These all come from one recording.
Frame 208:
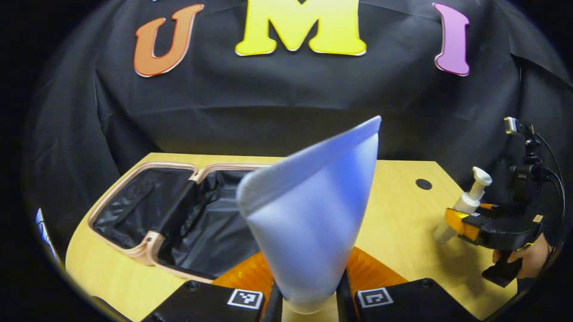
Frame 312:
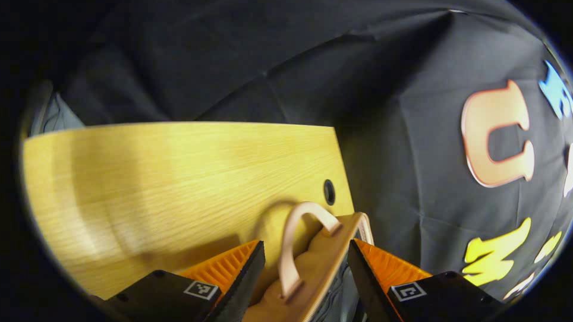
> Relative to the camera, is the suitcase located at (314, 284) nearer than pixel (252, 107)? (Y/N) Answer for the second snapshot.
Y.
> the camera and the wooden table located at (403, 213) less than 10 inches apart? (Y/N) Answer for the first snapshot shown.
N.
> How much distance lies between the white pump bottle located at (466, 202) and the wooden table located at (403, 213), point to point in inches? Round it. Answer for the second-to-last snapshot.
Looks like 6 inches.
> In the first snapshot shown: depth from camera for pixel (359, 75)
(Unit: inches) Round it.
I'd say 16 inches.
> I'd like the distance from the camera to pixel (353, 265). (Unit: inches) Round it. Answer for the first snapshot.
It's 4 inches away.
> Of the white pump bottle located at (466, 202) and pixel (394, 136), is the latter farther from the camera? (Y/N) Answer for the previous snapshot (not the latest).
Y.
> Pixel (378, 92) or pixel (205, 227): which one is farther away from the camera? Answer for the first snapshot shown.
The more distant is pixel (378, 92).
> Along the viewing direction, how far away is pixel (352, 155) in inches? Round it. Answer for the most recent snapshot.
16 inches or so.
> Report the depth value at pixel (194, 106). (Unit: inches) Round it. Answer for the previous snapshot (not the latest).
Looks like 19 inches.
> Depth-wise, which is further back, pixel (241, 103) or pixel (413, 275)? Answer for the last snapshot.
I'd go with pixel (241, 103).
